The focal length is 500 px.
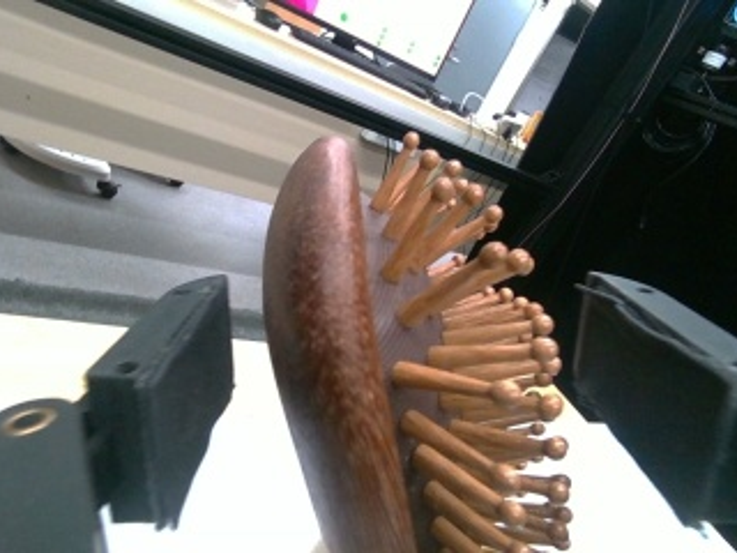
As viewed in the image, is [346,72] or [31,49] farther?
[346,72]

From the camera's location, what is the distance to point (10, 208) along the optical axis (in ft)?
4.511

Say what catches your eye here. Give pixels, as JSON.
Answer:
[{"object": "hairbrush", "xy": [374, 372]}]

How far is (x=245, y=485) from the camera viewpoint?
262 mm

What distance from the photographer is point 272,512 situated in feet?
0.839

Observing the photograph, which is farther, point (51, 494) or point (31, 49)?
point (31, 49)

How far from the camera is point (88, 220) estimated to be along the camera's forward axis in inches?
58.89

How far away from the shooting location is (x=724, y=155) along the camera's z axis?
46.21 inches

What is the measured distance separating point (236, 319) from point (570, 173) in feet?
3.207

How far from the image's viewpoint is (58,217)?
1.437 meters

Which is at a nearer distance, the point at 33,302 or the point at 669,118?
the point at 33,302

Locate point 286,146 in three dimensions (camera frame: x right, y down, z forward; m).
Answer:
(-0.214, -0.341, 1.303)

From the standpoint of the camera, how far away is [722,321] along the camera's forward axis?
115.5 centimetres

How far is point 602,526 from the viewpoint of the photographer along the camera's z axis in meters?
0.365

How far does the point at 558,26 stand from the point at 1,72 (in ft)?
16.123

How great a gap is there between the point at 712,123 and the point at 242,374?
4.120ft

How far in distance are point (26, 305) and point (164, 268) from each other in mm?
401

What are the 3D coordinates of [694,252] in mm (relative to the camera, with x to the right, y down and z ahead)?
(786, -58, 1219)
